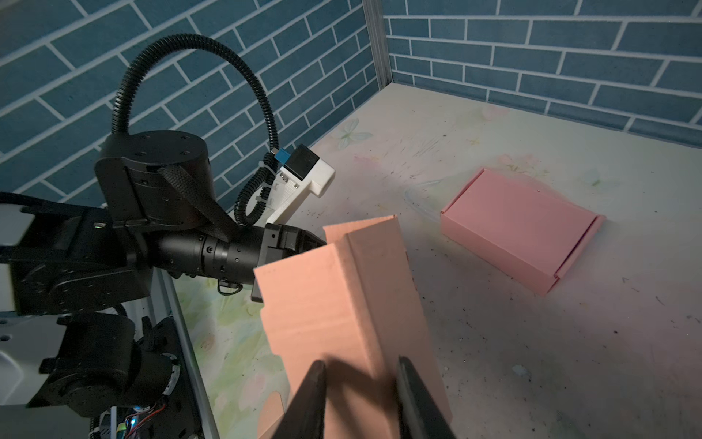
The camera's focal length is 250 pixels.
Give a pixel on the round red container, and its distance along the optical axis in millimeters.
I can't tell, because I don't see any round red container.

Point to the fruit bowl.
I don't see a fruit bowl.

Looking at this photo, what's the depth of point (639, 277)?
~284 mm

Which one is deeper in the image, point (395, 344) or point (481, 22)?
Point (481, 22)

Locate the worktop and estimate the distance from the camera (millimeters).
(550, 342), 273 mm

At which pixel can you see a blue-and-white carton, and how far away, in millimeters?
There isn't a blue-and-white carton in this view.

